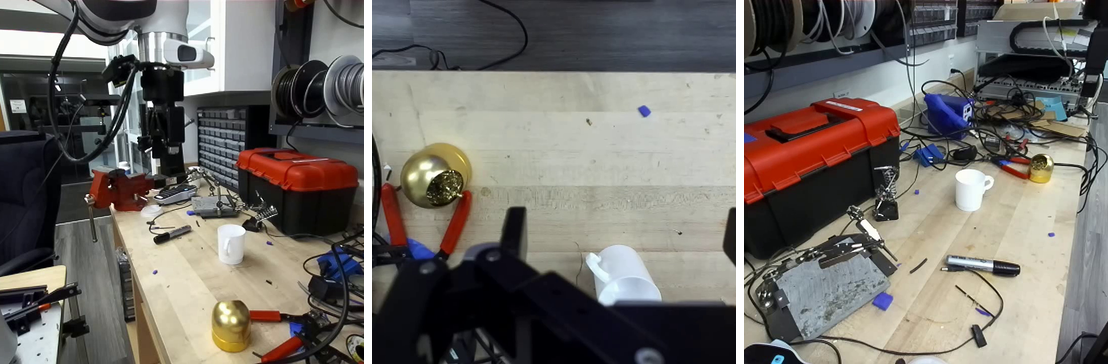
If you measured from the camera, would the surface at (729, 161) or the surface at (685, 49) be closer?
The surface at (729, 161).
How much distance separates the camera from the surface at (637, 199)?
18.5 inches.
Distance from camera: which is greater, the surface at (565, 281) or the surface at (704, 221)?
The surface at (704, 221).
Depth to the surface at (447, 19), please.
51.9 inches.
distance from camera to the surface at (563, 238)?
19.2 inches.
